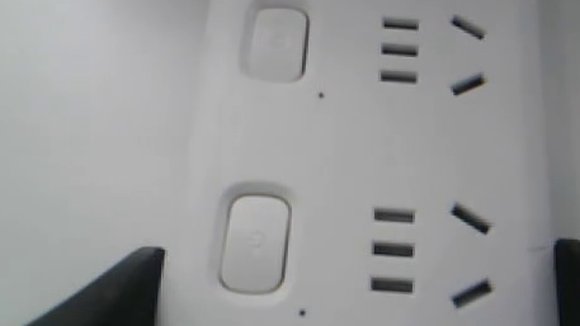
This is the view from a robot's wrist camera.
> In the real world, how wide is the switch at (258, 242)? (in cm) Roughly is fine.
~1 cm
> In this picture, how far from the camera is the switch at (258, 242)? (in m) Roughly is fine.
~0.11 m
